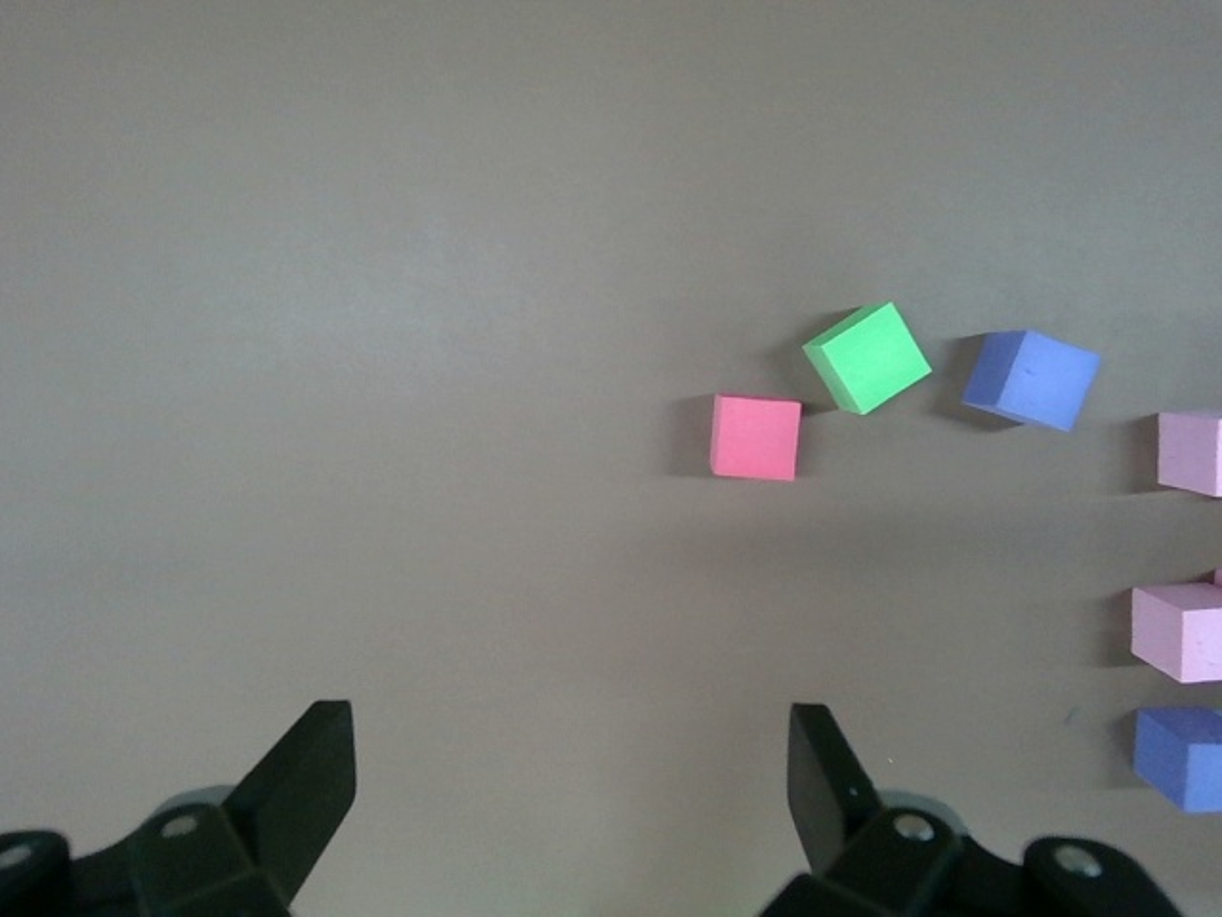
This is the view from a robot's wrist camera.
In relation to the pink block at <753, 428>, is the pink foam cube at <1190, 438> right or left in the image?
right
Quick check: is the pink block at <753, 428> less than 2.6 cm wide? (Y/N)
N
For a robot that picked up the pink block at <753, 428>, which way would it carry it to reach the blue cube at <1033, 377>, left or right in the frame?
right
